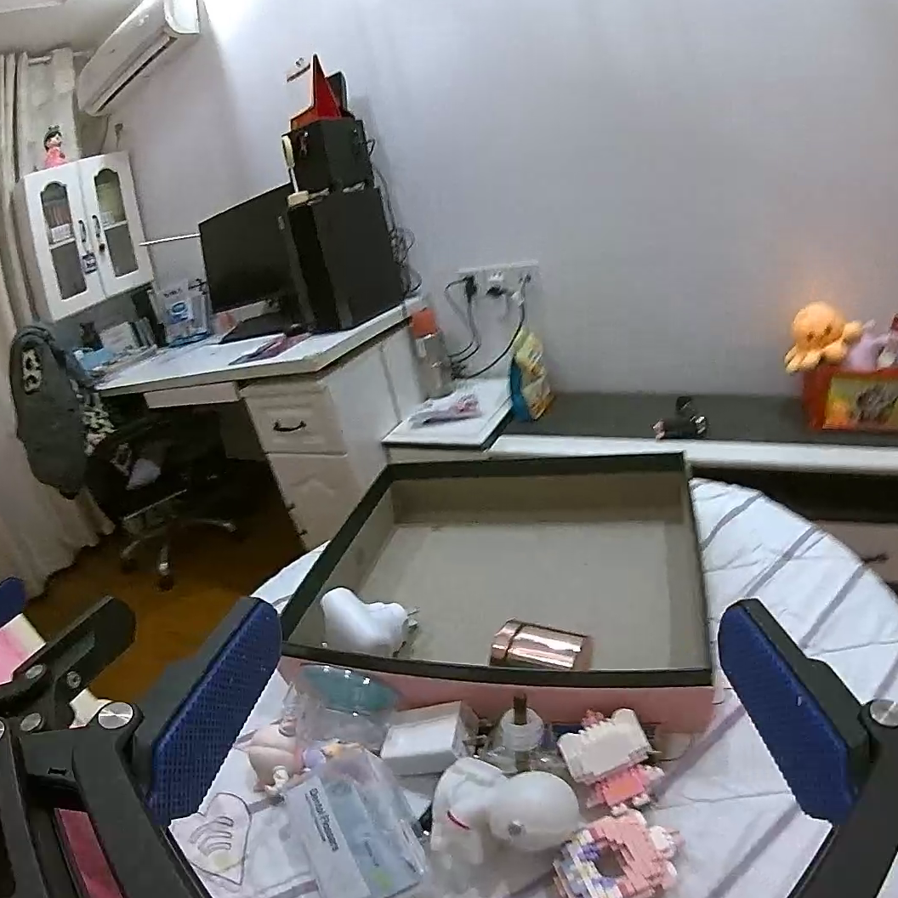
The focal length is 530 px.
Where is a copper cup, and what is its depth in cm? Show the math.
Position in the image: (541, 645)
Opposite edges: (491, 642), (591, 648)
Size in the image = sqrt((591 - 491)^2 + (648 - 642)^2) = 100 px
True size: about 5.8 cm
Distance from the camera = focal length * true size / size in the image = 530 * 5.8 / 100 = 30.7 cm
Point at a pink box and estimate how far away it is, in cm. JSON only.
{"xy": [498, 694], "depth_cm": 27.1}
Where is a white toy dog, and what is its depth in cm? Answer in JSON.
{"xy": [498, 804], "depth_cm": 20.3}
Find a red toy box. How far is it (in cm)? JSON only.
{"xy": [868, 396], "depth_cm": 99.9}
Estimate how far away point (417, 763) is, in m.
0.258
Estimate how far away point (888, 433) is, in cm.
101.3
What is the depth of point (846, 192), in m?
0.968
